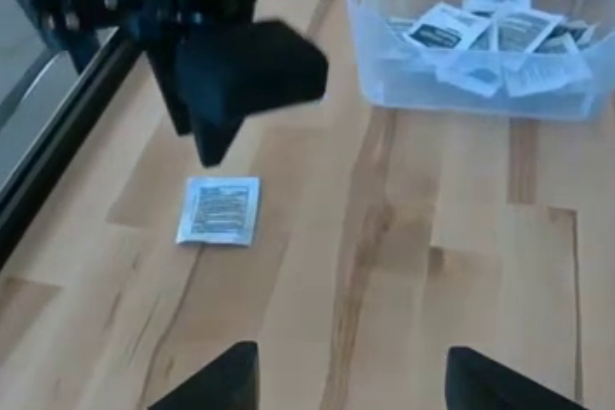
1. Looking at this photo, what's the depth of the small white packet near (223,197) in cm?
38.7
2. Any idea how wide the small white packet near (223,197) is in cm?
5.0
